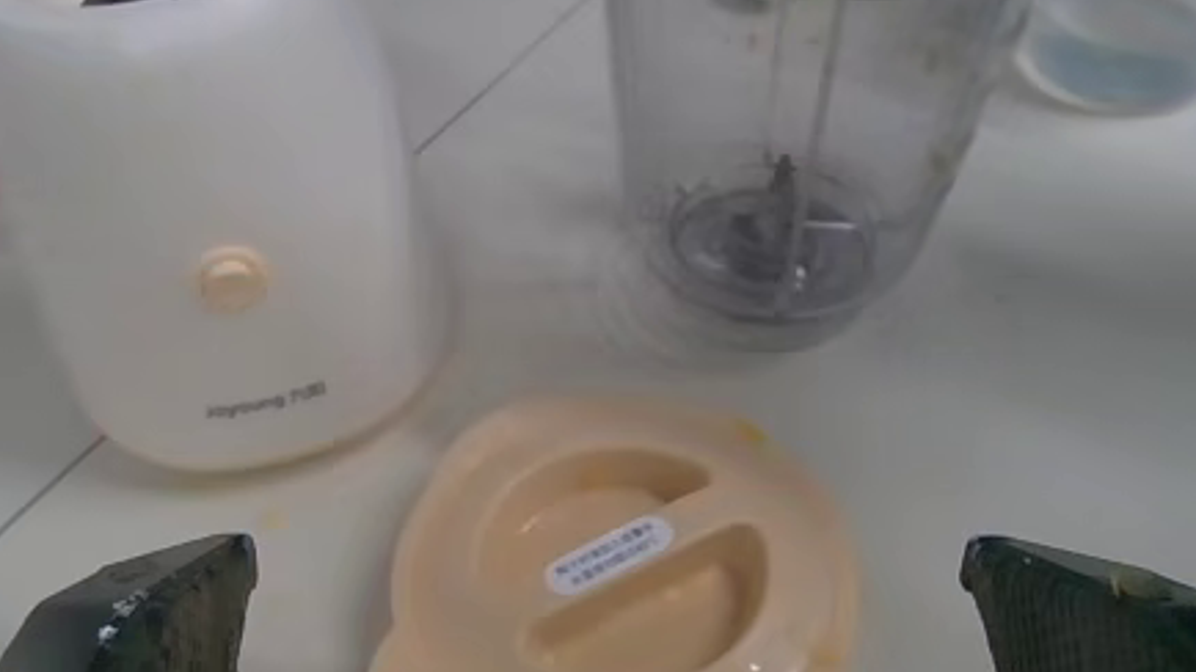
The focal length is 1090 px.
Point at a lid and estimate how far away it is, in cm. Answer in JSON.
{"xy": [629, 582], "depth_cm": 28.7}
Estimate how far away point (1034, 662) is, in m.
0.09
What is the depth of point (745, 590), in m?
0.29
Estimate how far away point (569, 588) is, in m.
0.28
